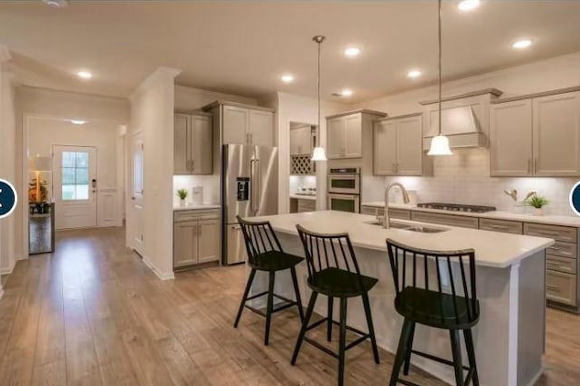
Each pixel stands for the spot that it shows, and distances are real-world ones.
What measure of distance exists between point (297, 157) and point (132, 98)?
3057 mm

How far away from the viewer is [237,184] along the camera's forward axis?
5.05 m

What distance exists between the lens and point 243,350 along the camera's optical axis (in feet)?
8.65

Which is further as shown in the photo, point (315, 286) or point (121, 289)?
point (121, 289)

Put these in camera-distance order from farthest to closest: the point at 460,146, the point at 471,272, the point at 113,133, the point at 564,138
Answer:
the point at 113,133
the point at 460,146
the point at 564,138
the point at 471,272

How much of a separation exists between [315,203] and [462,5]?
3.82 metres

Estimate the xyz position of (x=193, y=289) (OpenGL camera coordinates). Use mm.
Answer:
(-1148, -1153, -4057)

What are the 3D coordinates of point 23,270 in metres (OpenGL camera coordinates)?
(-3.74, -1.09, -4.76)

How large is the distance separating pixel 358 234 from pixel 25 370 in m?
2.53

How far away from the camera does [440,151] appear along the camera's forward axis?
2516mm

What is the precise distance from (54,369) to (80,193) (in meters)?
7.13

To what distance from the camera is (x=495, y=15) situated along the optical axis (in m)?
2.87

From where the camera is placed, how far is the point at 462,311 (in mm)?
1810

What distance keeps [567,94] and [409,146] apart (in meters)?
1.96

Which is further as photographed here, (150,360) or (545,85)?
(545,85)

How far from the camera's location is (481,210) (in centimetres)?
421

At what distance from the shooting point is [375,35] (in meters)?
3.28

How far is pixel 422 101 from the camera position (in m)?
5.11

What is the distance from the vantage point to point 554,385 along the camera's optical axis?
2.20 m

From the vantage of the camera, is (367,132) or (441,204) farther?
(367,132)

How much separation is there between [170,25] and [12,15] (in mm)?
1309

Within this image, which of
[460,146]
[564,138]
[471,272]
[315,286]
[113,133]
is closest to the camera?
[471,272]

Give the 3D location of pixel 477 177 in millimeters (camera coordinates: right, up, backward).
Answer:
(2560, 212, -4649)
